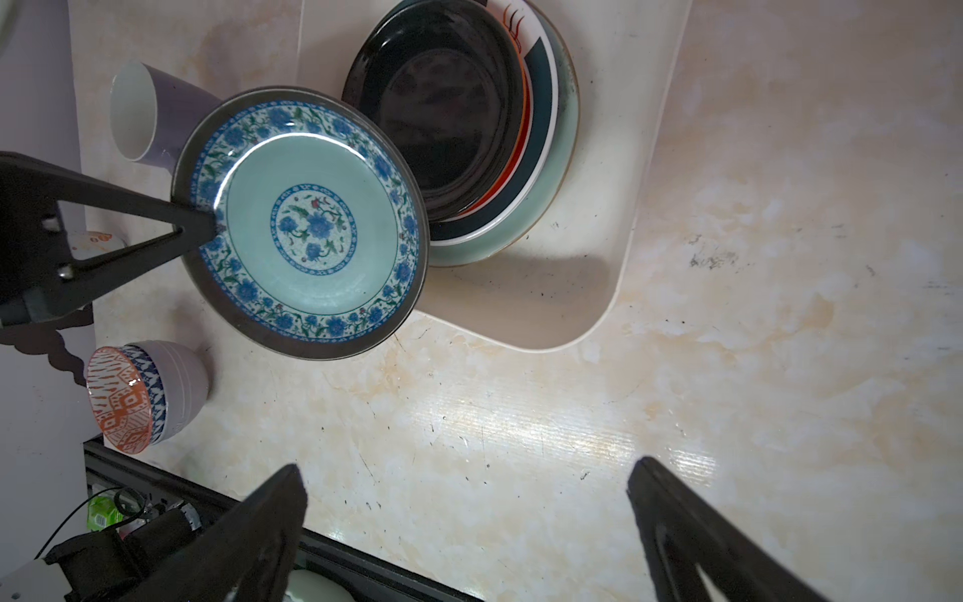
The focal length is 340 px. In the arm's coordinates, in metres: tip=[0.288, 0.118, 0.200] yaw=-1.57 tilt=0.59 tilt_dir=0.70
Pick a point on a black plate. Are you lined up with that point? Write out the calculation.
Black plate: pixel (436, 82)
Spot straight below the gripper: (560, 348)
Offset right in the image: about -0.087 m
Offset up in the image: about 0.193 m
Image right, in the arm's axes = (cos(yaw), sin(yaw)) = (cos(-1.57), sin(-1.57)) = (0.001, -1.000)
Image up, in the arm's axes = (-sin(yaw), cos(yaw)) = (1.000, 0.001)
Move = offset right * image right + offset up * image up = -0.087 * (0.001, -1.000) + 0.193 * (1.000, 0.001) = (0.193, 0.087) m
New position = tip + move = (0.288, 0.118) + (0.193, 0.087) = (0.481, 0.205) m
Length of the move = sqrt(0.193^2 + 0.087^2) = 0.212 m
Lined up (within 0.02 m)? 0.212 >= 0.02, so no
